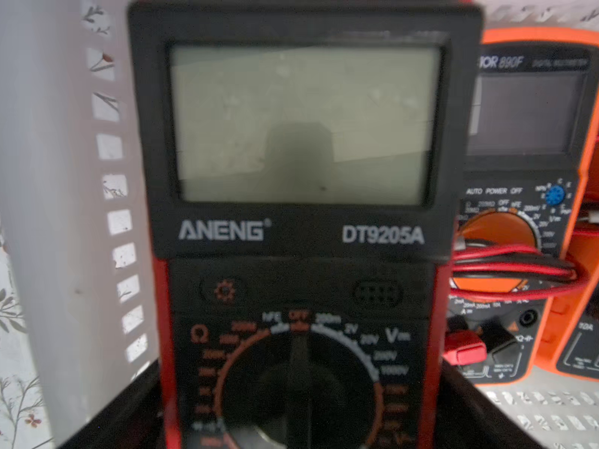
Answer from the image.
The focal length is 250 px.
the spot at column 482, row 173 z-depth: 11.6 centimeters
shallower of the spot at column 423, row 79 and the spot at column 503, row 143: the spot at column 423, row 79
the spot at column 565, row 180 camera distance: 11.7 centimeters
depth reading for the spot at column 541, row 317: 13.5 centimeters
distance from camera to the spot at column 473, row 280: 12.6 centimeters
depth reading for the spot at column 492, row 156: 11.5 centimeters
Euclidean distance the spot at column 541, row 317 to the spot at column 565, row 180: 6.7 centimeters
